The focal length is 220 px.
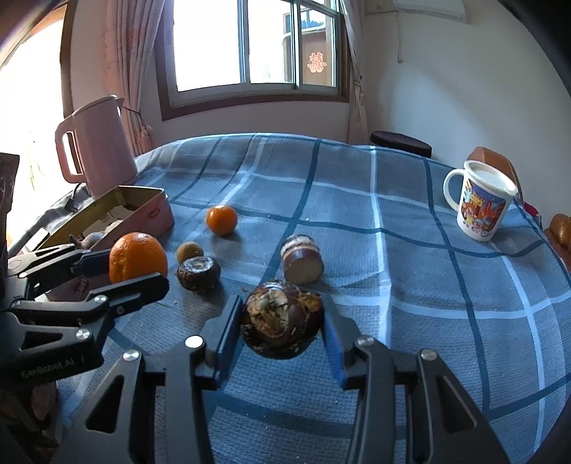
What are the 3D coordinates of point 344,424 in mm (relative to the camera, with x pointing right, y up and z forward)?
(40, -109, 94)

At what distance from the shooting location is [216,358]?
71 millimetres

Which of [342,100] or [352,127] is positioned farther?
[352,127]

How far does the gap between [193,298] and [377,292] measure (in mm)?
158

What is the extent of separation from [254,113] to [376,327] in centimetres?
154.5

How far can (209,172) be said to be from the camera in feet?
1.25

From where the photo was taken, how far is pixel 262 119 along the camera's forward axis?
1.39 meters

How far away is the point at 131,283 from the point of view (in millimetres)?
102

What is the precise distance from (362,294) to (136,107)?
116.8 cm

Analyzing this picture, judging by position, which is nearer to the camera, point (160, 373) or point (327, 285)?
point (160, 373)

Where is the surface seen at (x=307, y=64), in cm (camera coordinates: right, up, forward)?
(26.0, 164.8, 148.0)

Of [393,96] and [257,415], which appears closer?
[257,415]

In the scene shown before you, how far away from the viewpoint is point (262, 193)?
314 mm

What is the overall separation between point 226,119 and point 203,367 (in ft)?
4.76

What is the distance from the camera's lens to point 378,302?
0.16 m

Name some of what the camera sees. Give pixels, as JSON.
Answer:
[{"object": "dark brown water chestnut", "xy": [282, 323]}, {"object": "pink kettle", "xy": [100, 146]}]

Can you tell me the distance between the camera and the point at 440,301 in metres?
0.16

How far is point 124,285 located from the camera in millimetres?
99
